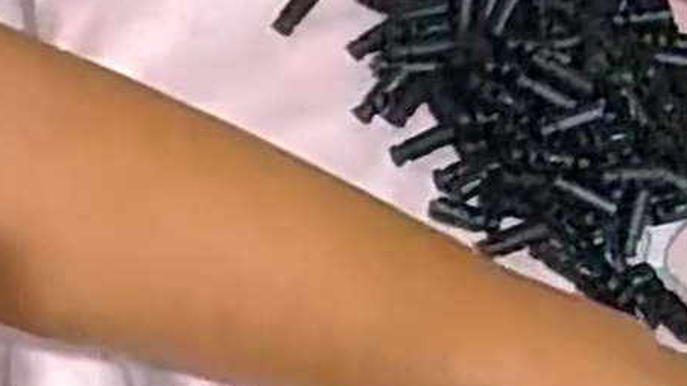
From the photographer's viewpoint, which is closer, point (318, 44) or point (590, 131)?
point (590, 131)

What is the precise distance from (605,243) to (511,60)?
0.075 m

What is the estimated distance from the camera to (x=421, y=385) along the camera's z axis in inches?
10.03

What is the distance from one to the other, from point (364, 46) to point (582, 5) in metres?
0.086

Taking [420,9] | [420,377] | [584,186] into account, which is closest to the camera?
[420,377]

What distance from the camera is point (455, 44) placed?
42.0cm

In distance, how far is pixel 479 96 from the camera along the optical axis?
0.407 metres

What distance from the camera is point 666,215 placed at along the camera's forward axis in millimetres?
406

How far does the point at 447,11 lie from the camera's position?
0.431 m

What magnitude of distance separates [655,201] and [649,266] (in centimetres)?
2.4

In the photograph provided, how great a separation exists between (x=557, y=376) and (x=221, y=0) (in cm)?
24.6

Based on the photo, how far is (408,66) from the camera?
422mm

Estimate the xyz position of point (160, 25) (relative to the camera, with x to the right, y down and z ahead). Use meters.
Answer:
(-0.072, -0.066, 0.437)

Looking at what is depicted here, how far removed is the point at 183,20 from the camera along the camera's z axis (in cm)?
43.9

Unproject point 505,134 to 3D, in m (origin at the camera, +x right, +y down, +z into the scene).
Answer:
(0.059, -0.021, 0.401)

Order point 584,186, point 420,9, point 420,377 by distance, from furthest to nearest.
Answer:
point 420,9
point 584,186
point 420,377

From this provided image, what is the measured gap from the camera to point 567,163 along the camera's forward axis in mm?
393

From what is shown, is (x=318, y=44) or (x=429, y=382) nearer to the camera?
(x=429, y=382)

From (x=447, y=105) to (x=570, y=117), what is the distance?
0.046m

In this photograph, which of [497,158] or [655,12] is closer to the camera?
[497,158]

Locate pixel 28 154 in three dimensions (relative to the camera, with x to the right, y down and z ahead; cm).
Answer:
(-7.6, -0.9, 26.6)

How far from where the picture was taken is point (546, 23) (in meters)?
0.422

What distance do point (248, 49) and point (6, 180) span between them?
0.184 metres
